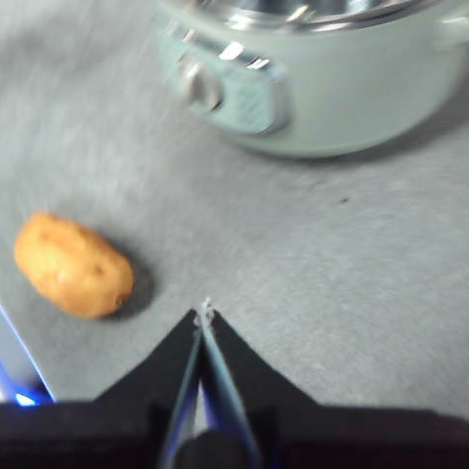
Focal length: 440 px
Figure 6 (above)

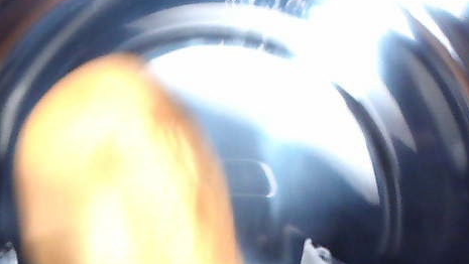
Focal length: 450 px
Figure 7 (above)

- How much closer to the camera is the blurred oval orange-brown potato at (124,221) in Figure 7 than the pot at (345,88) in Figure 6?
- 15.8 cm
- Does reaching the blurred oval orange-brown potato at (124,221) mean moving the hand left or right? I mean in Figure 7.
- left
